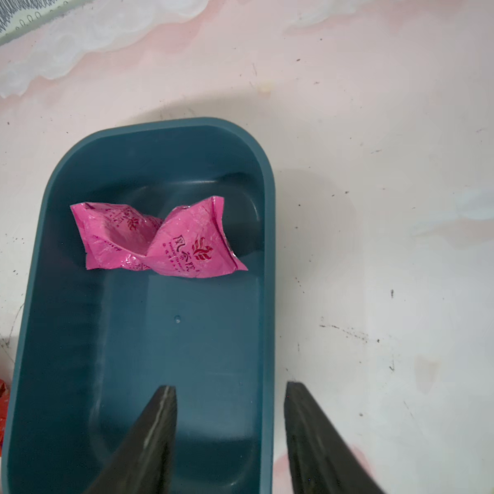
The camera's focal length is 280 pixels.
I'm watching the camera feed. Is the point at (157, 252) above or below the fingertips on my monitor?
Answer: The point at (157, 252) appears above the fingertips in the 2D image.
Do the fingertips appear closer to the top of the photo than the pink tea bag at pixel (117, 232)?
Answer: No.
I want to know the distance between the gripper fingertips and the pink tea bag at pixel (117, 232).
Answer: 15.2 cm in a straight line.
